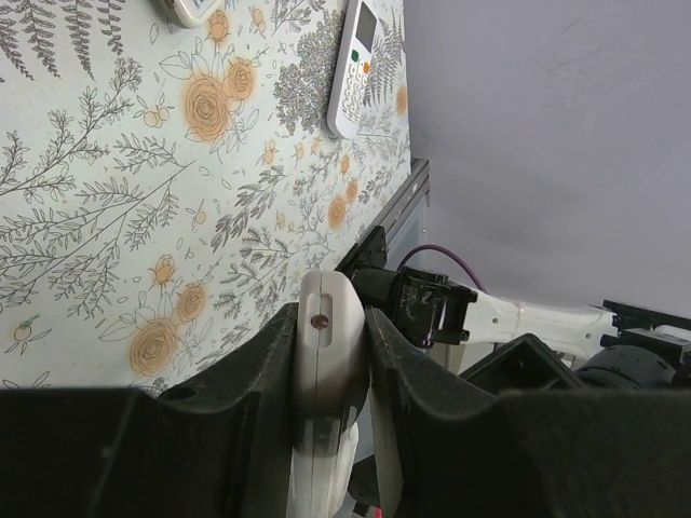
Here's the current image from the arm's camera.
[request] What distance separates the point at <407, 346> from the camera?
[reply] 10.2 centimeters
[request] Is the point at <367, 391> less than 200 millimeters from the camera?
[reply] yes
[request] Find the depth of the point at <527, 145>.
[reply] 62.2 centimeters
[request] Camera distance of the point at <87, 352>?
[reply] 25.3 centimeters
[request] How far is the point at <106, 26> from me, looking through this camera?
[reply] 22.5 centimeters
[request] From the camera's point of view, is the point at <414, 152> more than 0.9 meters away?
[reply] no
